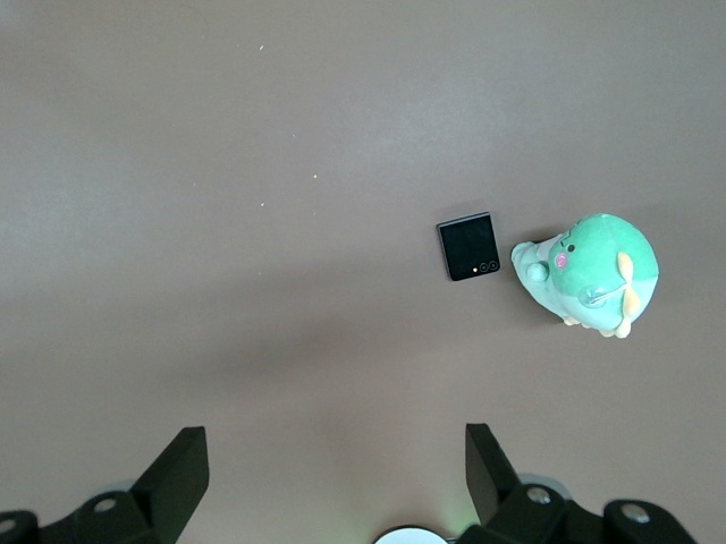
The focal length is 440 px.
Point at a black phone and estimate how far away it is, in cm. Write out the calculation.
Location: (467, 237)
Edge pixels: (463, 218), (476, 275)
Apparent span = sqrt((476 - 463)^2 + (275 - 218)^2) = 58 px
Physical span: about 8.2 cm
Depth = focal length * physical span / apparent span = 440 * 8.2 / 58 = 62.2 cm
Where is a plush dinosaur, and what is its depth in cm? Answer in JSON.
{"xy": [593, 274], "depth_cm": 44.4}
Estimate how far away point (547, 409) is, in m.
0.650
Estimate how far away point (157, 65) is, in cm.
57.5
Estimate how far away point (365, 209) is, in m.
0.603
